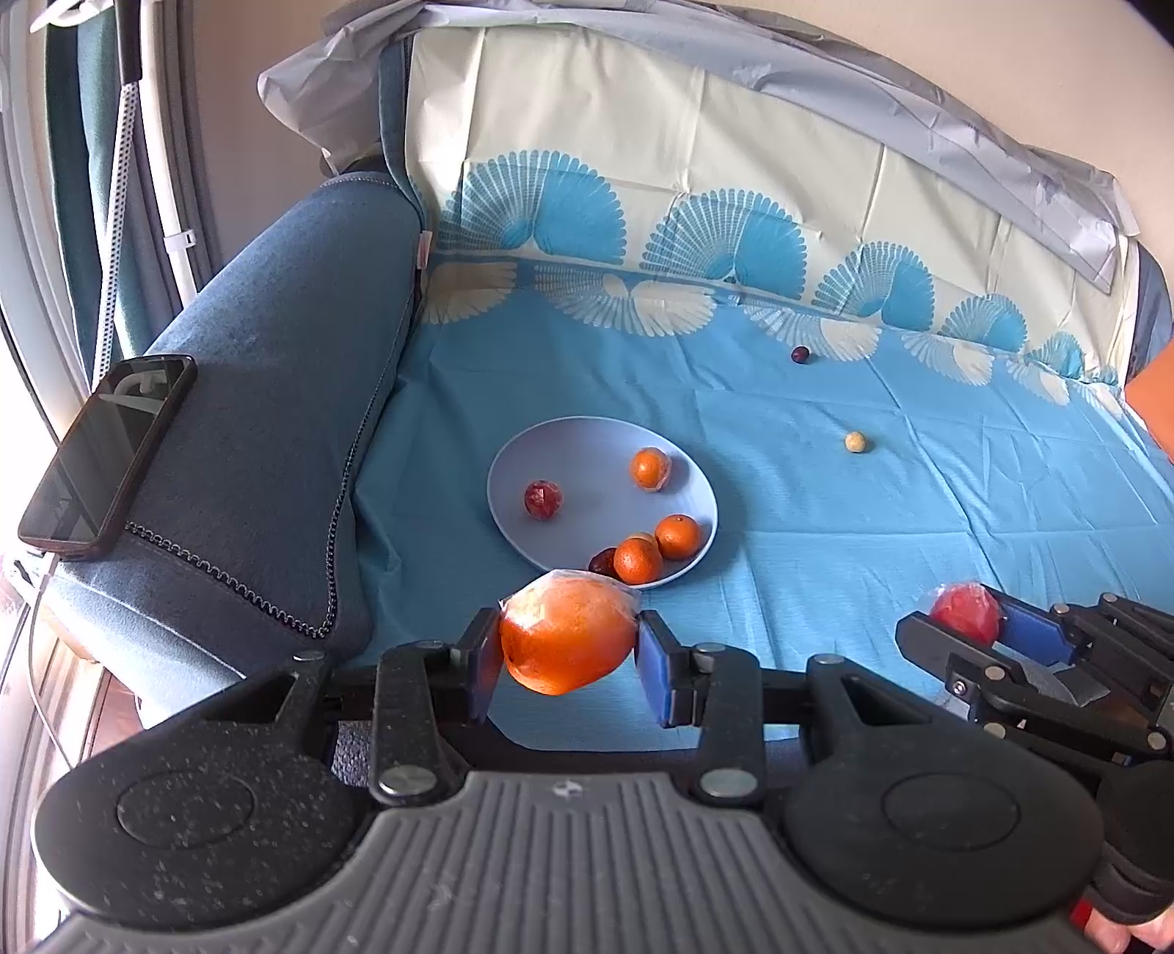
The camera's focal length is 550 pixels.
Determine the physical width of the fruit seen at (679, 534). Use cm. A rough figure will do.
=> 4 centimeters
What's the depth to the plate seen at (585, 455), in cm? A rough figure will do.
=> 51 centimeters
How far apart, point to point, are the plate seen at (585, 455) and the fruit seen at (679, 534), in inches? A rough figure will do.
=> 5 inches
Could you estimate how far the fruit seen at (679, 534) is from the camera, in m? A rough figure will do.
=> 0.43 meters
